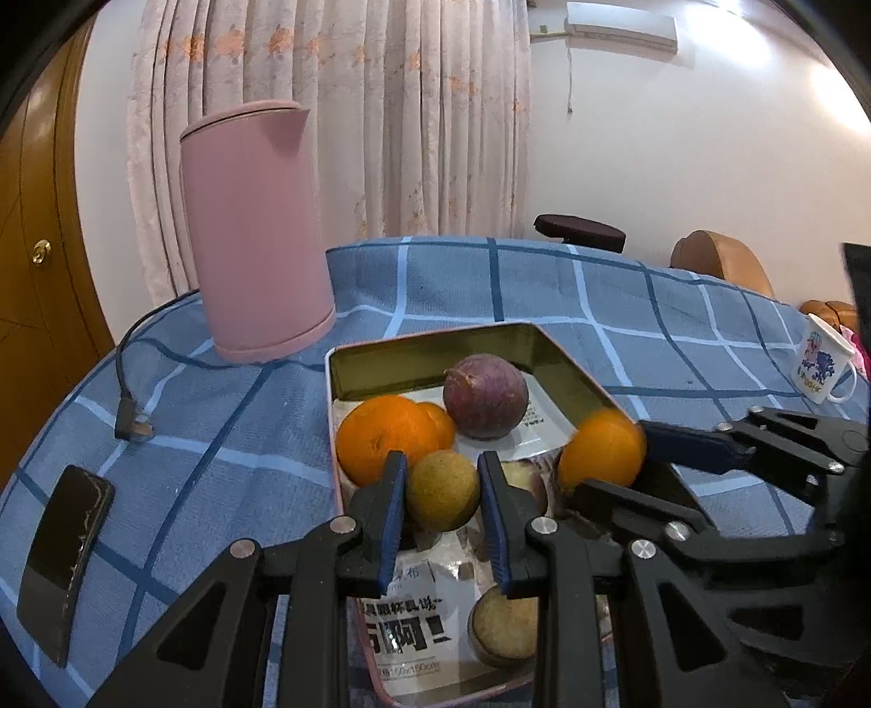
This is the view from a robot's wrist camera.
1. What's the 3D distance the yellow-green round fruit at (x=442, y=488) to the purple fruit at (x=485, y=394)?
[a] 86mm
[b] 182mm
a
2. Of the purple fruit at (x=485, y=394) and the yellow-green round fruit at (x=442, y=488), which is a longer way from the camera?
[a] the yellow-green round fruit
[b] the purple fruit
b
3. Does a 100mm opening suffice to grasp the purple fruit at (x=485, y=394) across its width?
[a] Yes
[b] No
a
